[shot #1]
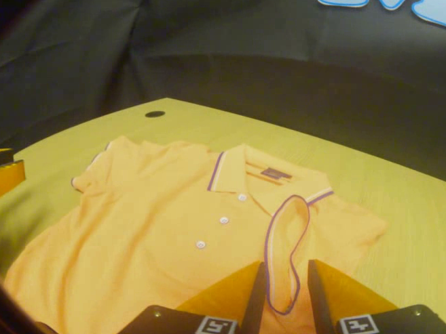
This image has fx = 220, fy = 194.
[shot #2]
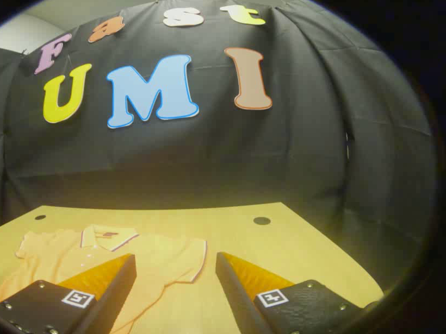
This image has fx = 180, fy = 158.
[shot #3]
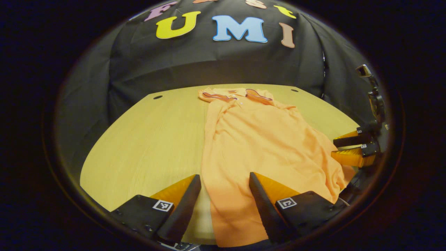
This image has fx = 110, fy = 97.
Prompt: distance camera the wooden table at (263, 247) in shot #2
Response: Around 14.4 inches

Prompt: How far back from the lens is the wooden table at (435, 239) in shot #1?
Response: Around 6.3 inches

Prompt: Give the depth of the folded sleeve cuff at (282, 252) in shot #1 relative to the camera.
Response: Around 6.8 inches

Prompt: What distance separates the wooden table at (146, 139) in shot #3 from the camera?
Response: Around 9.9 inches

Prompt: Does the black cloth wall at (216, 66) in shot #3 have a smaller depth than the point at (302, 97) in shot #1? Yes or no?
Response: No

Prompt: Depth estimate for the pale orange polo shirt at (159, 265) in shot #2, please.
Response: Around 11.1 inches

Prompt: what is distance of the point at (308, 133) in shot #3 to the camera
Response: Around 9.1 inches

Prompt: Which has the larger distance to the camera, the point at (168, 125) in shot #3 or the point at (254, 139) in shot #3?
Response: The point at (168, 125) in shot #3

